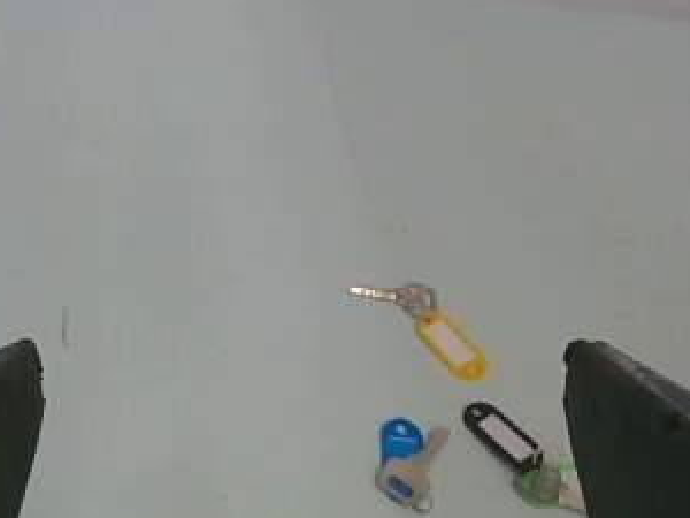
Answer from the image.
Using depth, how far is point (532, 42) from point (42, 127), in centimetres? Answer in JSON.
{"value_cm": 42.1}
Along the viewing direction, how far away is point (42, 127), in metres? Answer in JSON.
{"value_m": 0.552}
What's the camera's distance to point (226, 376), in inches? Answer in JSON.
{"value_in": 18.2}
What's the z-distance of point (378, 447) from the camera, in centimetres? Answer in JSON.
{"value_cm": 45.6}
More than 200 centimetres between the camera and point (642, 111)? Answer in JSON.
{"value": false}
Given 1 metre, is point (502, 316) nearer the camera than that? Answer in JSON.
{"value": true}
